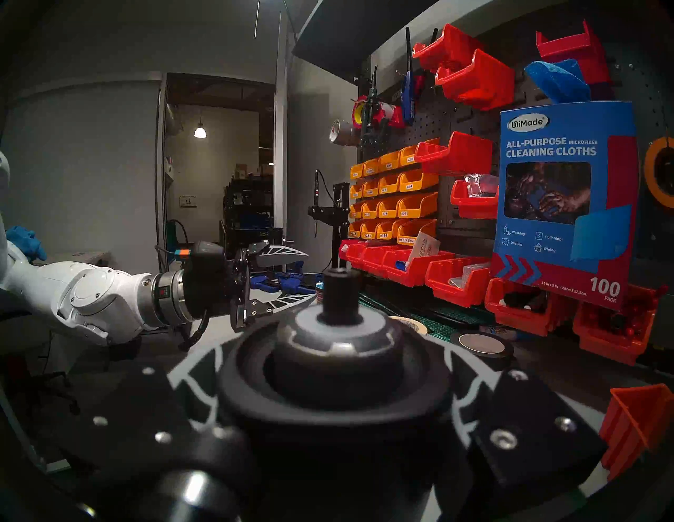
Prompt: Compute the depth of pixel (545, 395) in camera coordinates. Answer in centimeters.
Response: Approximately 6.0 cm

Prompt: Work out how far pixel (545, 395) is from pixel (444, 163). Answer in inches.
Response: Approximately 21.2 in

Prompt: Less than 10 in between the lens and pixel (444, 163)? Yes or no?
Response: No

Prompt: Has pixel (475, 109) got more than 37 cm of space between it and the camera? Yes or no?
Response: Yes

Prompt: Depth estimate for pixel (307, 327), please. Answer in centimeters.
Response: Approximately 6.7 cm

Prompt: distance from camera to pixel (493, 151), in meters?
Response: Approximately 0.544 m

